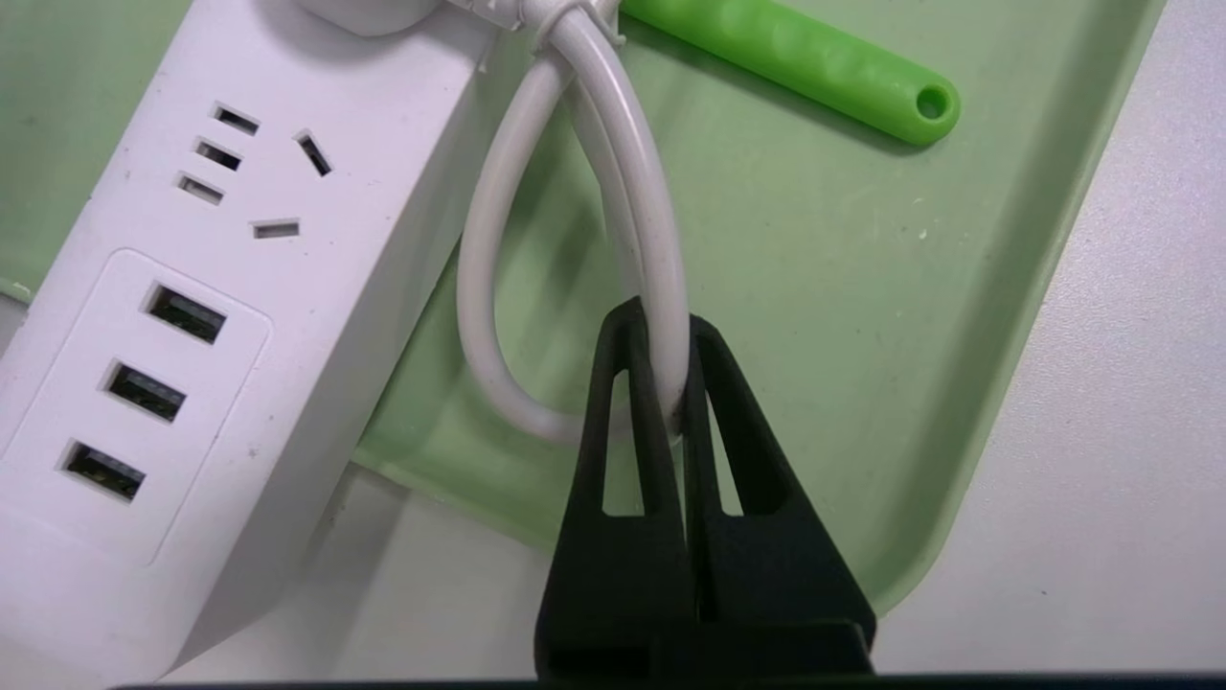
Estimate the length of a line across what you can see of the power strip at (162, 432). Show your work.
Actual size ~ 11.3 cm
Opposite edges: (53, 655), (358, 38)
Apparent size = sqrt((358 - 53)**2 + (655 - 38)**2) = 688 px
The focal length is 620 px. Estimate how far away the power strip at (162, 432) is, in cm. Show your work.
Distance = focal length * actual size / apparent size = 620 * 11.3 / 688 = 10.2 cm
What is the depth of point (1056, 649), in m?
0.119
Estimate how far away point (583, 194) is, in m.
0.138
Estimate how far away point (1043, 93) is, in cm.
12.7
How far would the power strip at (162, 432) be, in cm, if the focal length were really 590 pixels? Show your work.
Distance = focal length * actual size / apparent size = 590 * 11.3 / 688 = 9.7 cm
